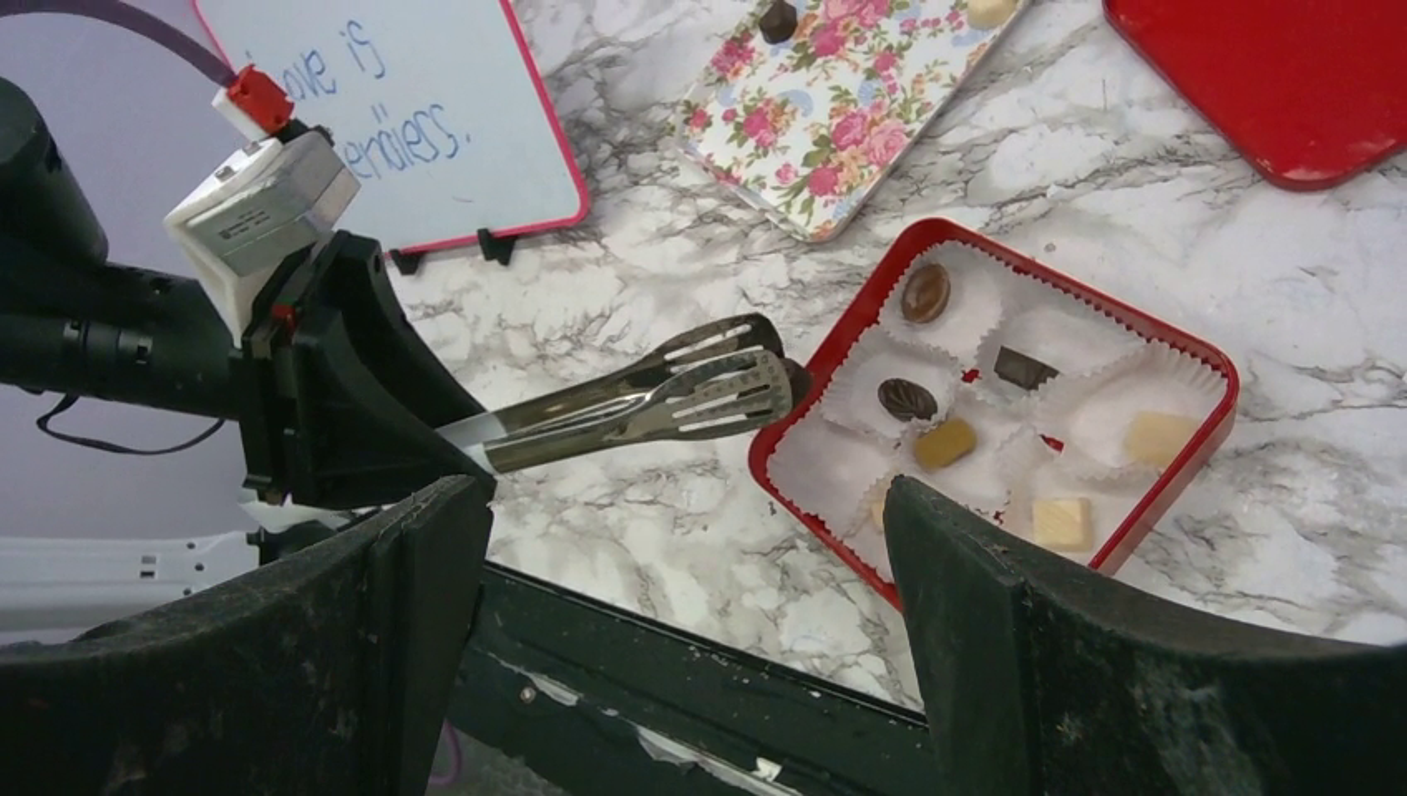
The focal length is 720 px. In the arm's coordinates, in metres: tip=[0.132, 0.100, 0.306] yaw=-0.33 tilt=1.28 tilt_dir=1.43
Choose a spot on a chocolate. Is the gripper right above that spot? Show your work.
Chocolate: pixel (929, 286)
Going straight down, the gripper lands at: (1009, 598)
Offset right in the image ≈ -0.014 m
Offset up in the image ≈ 0.181 m
Image right, in the arm's axes = (cos(yaw), sin(yaw)) = (cos(-0.33), sin(-0.33)) = (0.946, -0.324)
Image up, in the arm's axes = (-sin(yaw), cos(yaw)) = (0.324, 0.946)
Move = offset right × image right + offset up × image up = -0.014 × (0.946, -0.324) + 0.181 × (0.324, 0.946) = (0.045, 0.176) m
Target = tip + move = (0.132, 0.100) + (0.045, 0.176) = (0.177, 0.276) m
Distance to move = √(0.045² + 0.176²) = 0.182 m
Lined up (within 0.02 m)? 0.182 ≥ 0.02, so no
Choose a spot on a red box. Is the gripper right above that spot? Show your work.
Red box: pixel (934, 231)
Going straight down, the gripper lands at: (1009, 598)
Offset right in the image ≈ -0.001 m
Offset up in the image ≈ 0.201 m
Image right, in the arm's axes = (cos(yaw), sin(yaw)) = (cos(-0.33), sin(-0.33)) = (0.946, -0.324)
Image up, in the arm's axes = (-sin(yaw), cos(yaw)) = (0.324, 0.946)
Move = offset right × image right + offset up × image up = -0.001 × (0.946, -0.324) + 0.201 × (0.324, 0.946) = (0.064, 0.190) m
Target = tip + move = (0.132, 0.100) + (0.064, 0.190) = (0.196, 0.290) m
Distance to move = √(0.064² + 0.190²) = 0.200 m
Lined up (within 0.02 m)? 0.200 ≥ 0.02, so no
